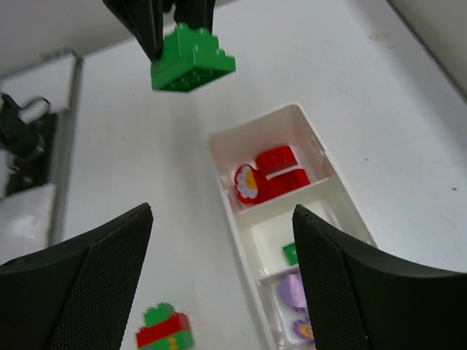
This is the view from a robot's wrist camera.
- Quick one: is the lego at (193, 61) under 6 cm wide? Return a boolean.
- true
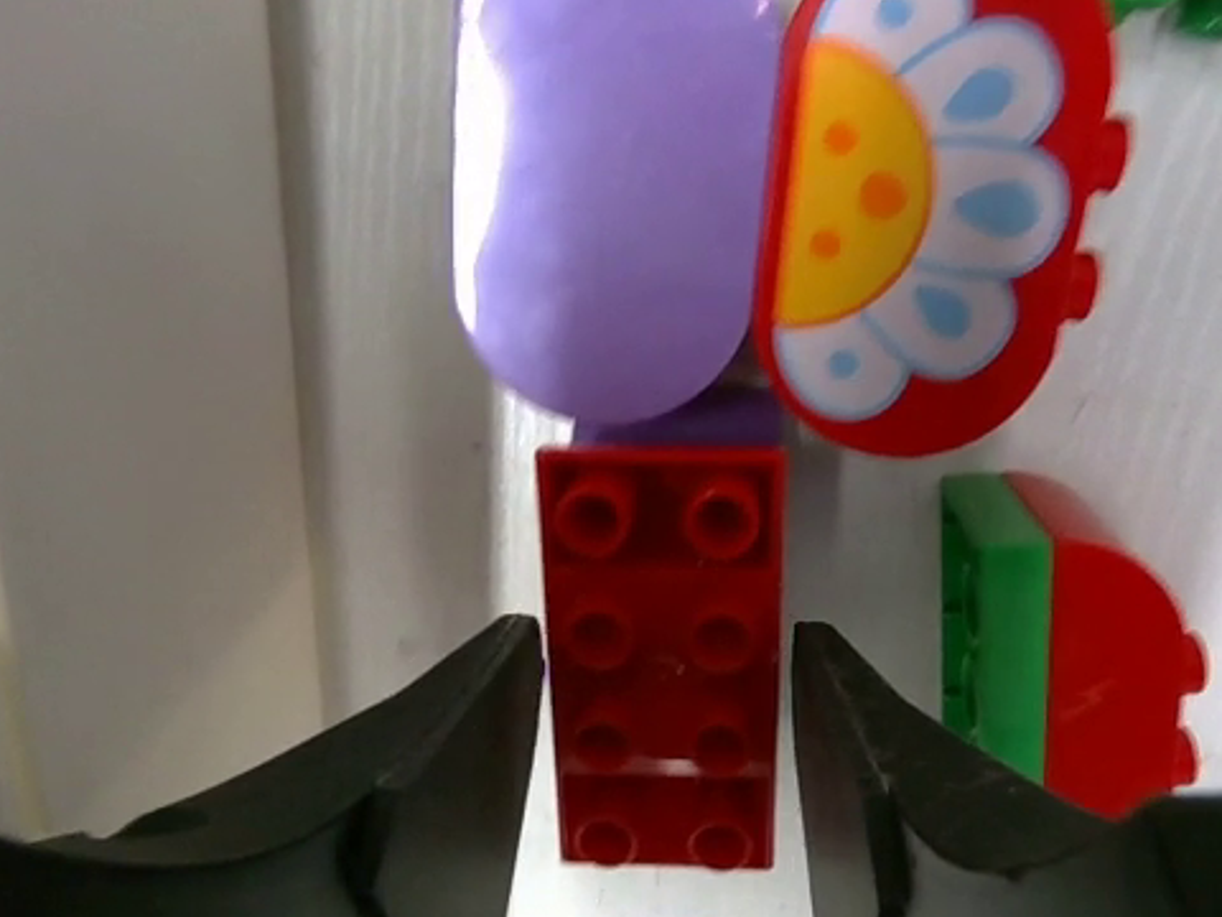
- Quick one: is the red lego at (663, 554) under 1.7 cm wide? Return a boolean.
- false
